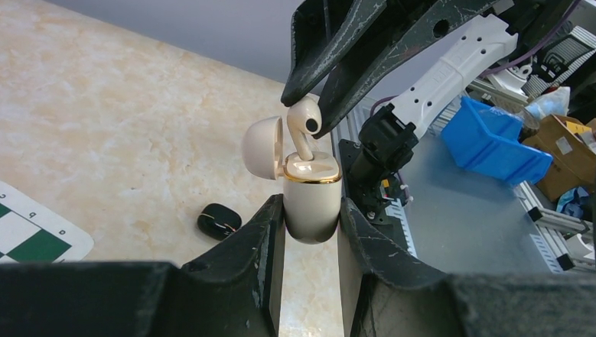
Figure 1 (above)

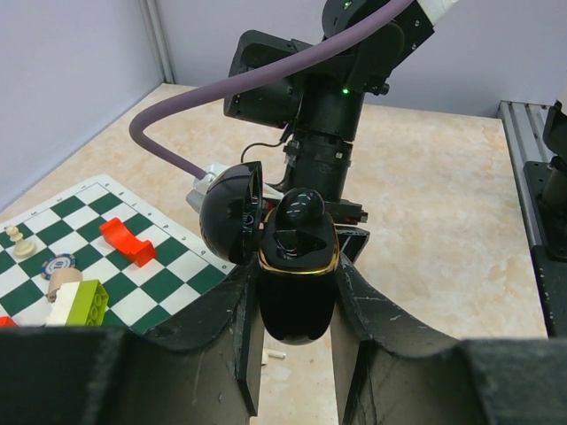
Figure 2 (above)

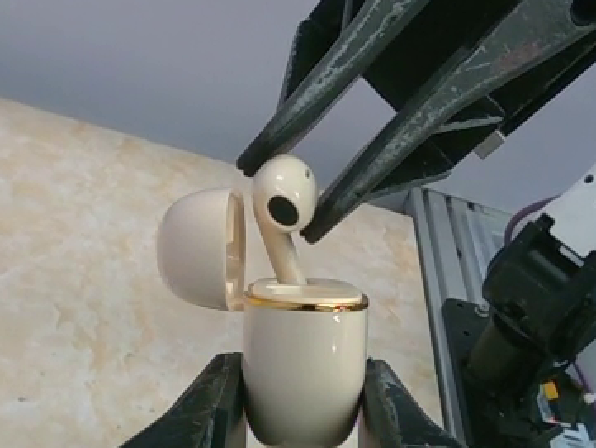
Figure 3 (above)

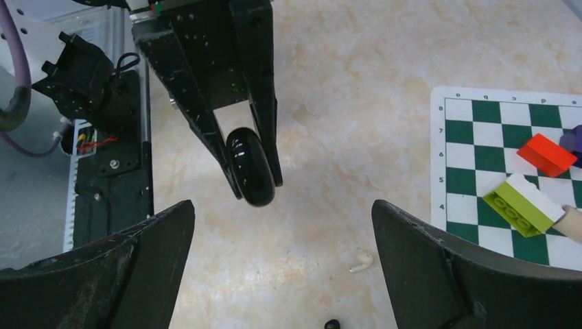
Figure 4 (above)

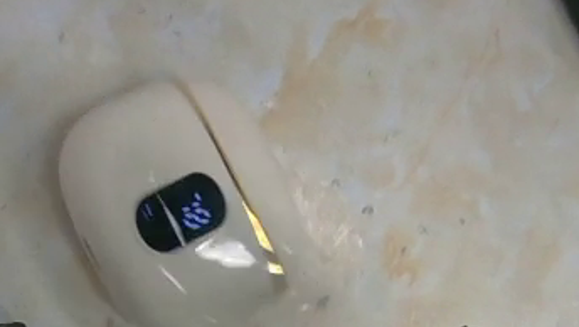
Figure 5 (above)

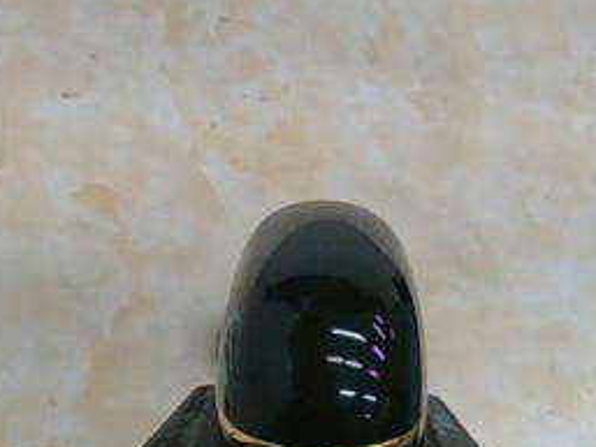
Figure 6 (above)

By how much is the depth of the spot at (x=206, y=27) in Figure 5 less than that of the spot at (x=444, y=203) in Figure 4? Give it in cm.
20.3 centimetres
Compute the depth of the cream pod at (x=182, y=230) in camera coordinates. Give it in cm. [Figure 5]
14.1 centimetres
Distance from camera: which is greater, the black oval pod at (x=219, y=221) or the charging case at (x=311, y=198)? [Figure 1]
The black oval pod
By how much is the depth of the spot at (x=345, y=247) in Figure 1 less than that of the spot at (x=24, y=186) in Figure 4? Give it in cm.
35.7 centimetres
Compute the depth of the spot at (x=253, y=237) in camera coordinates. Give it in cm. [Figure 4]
39.4 centimetres
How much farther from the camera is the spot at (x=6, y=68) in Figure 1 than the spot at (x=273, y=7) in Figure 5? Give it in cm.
30.1 centimetres
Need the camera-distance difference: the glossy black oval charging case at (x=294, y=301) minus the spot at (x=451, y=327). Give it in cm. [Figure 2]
-28.0 centimetres
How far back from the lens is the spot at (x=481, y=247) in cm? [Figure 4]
9.0 centimetres
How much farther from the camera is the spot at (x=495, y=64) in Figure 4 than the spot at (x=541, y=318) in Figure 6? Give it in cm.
6.2 centimetres
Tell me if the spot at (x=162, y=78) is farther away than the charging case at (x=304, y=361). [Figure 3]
Yep
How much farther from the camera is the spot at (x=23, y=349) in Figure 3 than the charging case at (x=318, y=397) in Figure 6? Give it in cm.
38.6 centimetres
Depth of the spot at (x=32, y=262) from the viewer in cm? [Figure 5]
15.1 centimetres
